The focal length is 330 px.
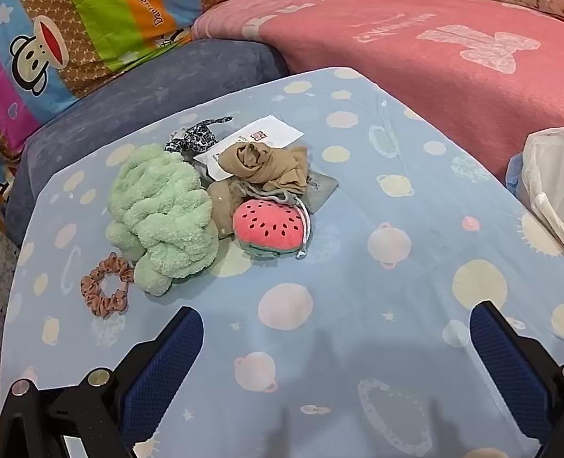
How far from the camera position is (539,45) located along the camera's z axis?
462 millimetres

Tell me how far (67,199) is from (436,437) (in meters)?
0.593

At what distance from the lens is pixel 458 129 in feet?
1.610

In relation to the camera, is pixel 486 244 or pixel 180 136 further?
pixel 180 136

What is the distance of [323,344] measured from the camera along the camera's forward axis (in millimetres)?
249

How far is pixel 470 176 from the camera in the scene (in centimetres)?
32.6

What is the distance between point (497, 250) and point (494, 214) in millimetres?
47

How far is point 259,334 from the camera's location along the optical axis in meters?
0.266

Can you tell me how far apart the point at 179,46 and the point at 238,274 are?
3.267ft

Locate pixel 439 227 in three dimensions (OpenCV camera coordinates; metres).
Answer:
(0.152, 0.000, 0.293)

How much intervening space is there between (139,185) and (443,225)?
29.4 centimetres

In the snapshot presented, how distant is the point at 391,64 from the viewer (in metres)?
0.523

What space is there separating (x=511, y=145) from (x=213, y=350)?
0.517 m

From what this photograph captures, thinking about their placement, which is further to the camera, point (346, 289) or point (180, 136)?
point (180, 136)

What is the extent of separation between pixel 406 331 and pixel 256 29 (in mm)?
848

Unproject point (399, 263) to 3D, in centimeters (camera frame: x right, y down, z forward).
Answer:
(10.4, 3.2, 28.0)

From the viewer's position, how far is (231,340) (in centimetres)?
26.7

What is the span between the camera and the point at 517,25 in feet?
1.785

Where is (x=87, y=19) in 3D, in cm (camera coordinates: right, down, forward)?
(-59.9, -58.2, 69.1)

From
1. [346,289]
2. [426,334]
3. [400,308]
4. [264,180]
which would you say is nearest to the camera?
[426,334]

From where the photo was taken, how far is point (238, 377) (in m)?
0.245

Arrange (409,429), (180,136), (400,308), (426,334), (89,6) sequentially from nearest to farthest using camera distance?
(409,429)
(426,334)
(400,308)
(180,136)
(89,6)

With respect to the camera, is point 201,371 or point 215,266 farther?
point 215,266
